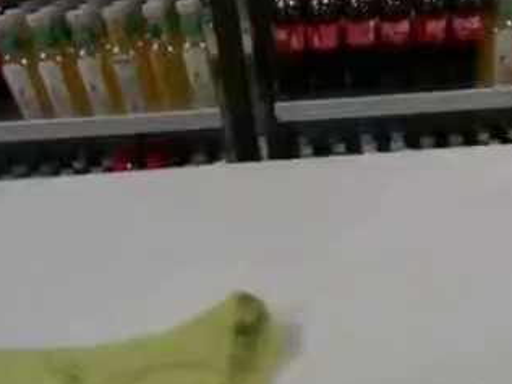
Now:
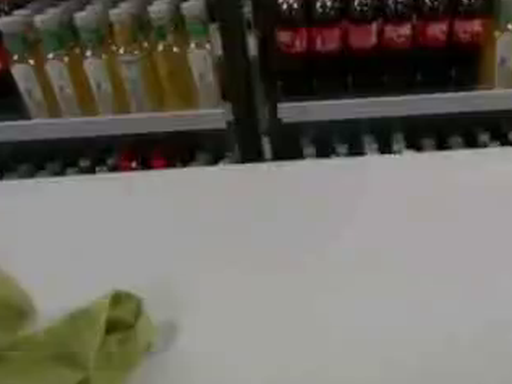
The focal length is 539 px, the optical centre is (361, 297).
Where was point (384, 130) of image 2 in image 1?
[383, 129]
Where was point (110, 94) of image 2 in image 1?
[105, 94]
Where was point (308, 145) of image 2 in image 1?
[305, 144]
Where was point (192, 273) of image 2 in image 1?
[185, 275]
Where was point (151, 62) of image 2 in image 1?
[146, 61]
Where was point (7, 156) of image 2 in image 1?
[0, 157]
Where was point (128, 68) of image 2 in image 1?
[123, 68]
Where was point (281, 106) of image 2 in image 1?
[277, 105]
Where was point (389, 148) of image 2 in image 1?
[387, 146]
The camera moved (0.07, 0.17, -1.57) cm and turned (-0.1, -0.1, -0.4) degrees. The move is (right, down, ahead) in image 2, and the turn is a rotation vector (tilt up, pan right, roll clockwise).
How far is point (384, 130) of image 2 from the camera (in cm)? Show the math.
Match in image 1: (383, 129)
Lens distortion: small
Corrected for the turn = (383, 129) rotated by (0.1, 0.1, 0.4) degrees = (385, 128)
Parallax in y = 128 - 130 = -2 px, too small to triangulate
Depth by eye ≈ 132.5 cm
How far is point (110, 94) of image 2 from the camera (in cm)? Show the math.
Match in image 1: (105, 94)
Lens distortion: small
Corrected for the turn = (105, 94) rotated by (0.1, 0.1, 0.4) degrees = (107, 91)
Parallax in x = 107 - 110 = -3 px, too small to triangulate
Depth by eye ≈ 110.7 cm
